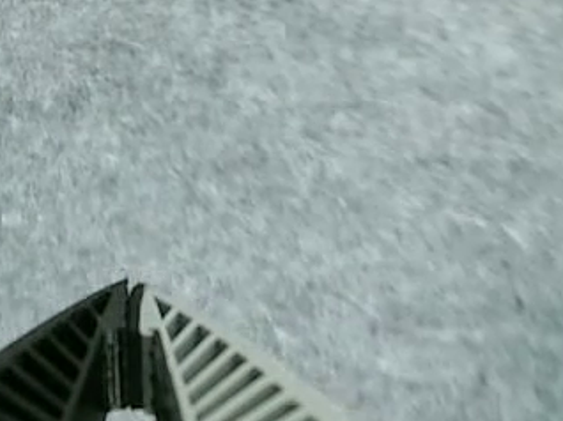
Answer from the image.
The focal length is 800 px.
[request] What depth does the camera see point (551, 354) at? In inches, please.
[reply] approximately 9.2 in
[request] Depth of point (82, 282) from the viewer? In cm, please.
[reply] approximately 21.5 cm
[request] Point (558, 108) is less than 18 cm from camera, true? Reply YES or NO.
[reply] NO
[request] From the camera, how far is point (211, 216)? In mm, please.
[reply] approximately 220 mm
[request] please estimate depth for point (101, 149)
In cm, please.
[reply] approximately 21.6 cm
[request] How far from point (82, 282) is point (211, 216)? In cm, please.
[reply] approximately 4.0 cm
